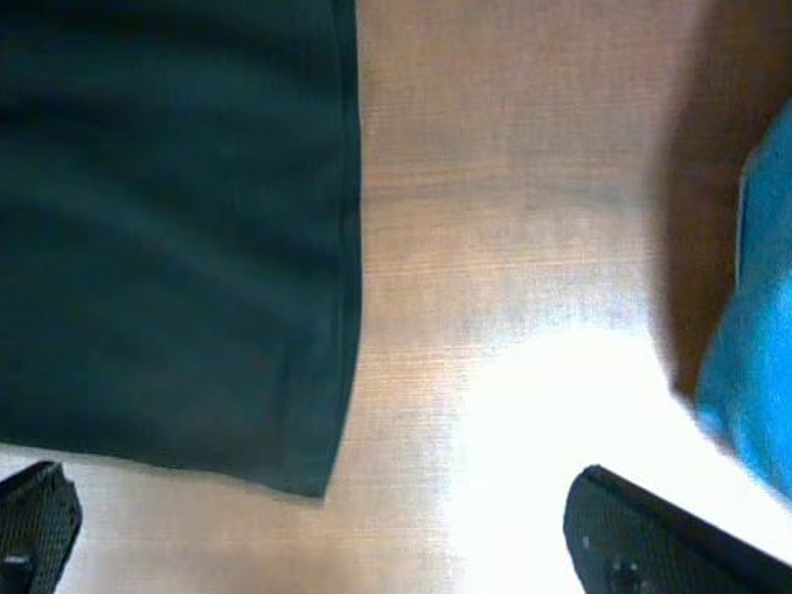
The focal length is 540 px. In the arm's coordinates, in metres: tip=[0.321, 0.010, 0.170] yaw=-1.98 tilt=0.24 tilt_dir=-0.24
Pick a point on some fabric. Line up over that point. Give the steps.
Fabric: pixel (81, 258)
Where the gripper would land: (337, 296)
Error right in the picture: about -0.130 m
Error up in the picture: about 0.019 m
Picture right, in the arm's axes = (cos(yaw), sin(yaw)) = (cos(-1.98), sin(-1.98)) = (-0.398, -0.917)
Picture up, in the arm's axes = (-sin(yaw), cos(yaw)) = (0.917, -0.398)
Move = error right * picture right + error up * picture up = -0.130 * (-0.398, -0.917) + 0.019 * (0.917, -0.398) = (0.069, 0.112) m
Goal = tip + move = (0.321, 0.010) + (0.069, 0.112) = (0.390, 0.122) m
Distance to move = sqrt(0.069^2 + 0.112^2) = 0.132 m
Lined up to begin with (within 0.02 m)? 0.132 >= 0.02, so no
